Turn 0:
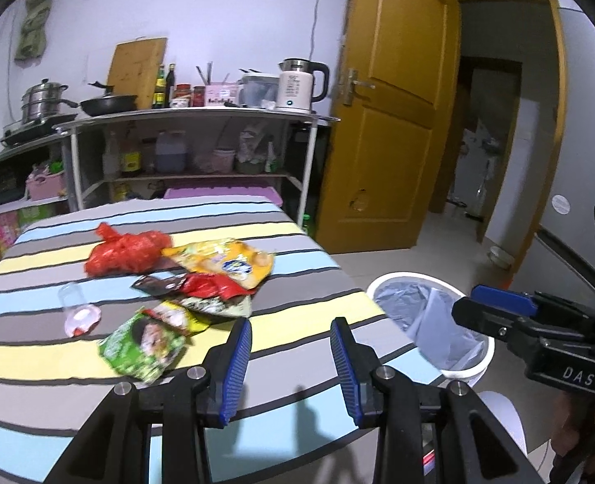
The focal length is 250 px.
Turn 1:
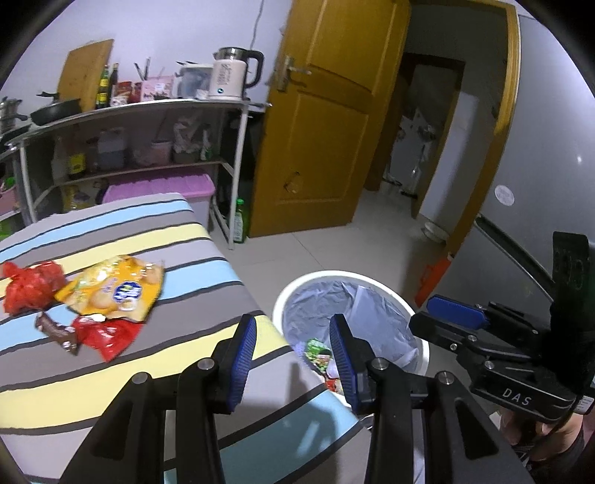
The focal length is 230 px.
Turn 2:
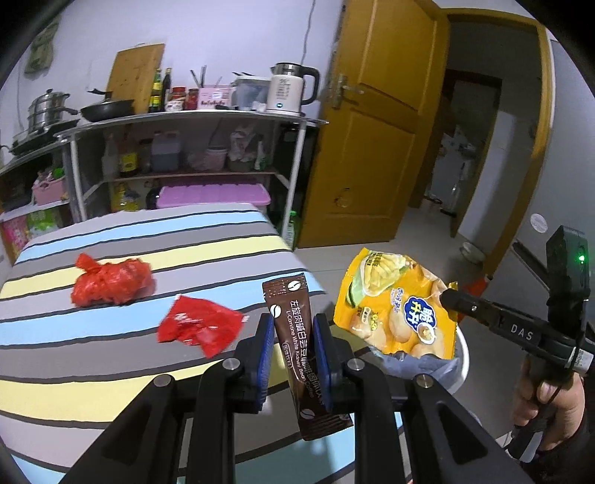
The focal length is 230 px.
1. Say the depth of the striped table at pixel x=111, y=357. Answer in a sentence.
Relative to the camera, the striped table at pixel x=111, y=357 sits at a depth of 16.5 centimetres.
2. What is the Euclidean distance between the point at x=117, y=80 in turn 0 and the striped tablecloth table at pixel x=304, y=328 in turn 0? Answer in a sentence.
The 3D distance between the point at x=117, y=80 in turn 0 and the striped tablecloth table at pixel x=304, y=328 in turn 0 comes to 144.4 centimetres.
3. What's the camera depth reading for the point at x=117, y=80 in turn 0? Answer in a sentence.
From the look of it, the point at x=117, y=80 in turn 0 is 85.2 centimetres from the camera.
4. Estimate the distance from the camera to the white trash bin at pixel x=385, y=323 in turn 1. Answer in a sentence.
Looking through the camera, the white trash bin at pixel x=385, y=323 in turn 1 is about 38.1 centimetres away.
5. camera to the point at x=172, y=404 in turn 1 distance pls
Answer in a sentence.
Relative to the camera, the point at x=172, y=404 in turn 1 sits at a depth of 6.0 centimetres.
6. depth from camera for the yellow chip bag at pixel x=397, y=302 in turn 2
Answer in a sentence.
The camera depth at the yellow chip bag at pixel x=397, y=302 in turn 2 is 17.8 centimetres.
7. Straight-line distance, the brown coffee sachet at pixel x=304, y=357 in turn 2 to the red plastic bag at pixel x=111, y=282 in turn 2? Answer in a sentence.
distance from the brown coffee sachet at pixel x=304, y=357 in turn 2 to the red plastic bag at pixel x=111, y=282 in turn 2 is roughly 23.4 centimetres
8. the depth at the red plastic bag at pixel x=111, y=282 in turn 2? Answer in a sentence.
The depth of the red plastic bag at pixel x=111, y=282 in turn 2 is 19.9 centimetres.
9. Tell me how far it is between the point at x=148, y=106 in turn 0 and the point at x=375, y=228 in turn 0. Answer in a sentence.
Taking depth into account, the point at x=148, y=106 in turn 0 and the point at x=375, y=228 in turn 0 are 142.2 centimetres apart.
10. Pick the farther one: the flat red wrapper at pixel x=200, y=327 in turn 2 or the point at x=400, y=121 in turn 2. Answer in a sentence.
Of the two, the flat red wrapper at pixel x=200, y=327 in turn 2 and the point at x=400, y=121 in turn 2, the farther is the point at x=400, y=121 in turn 2.
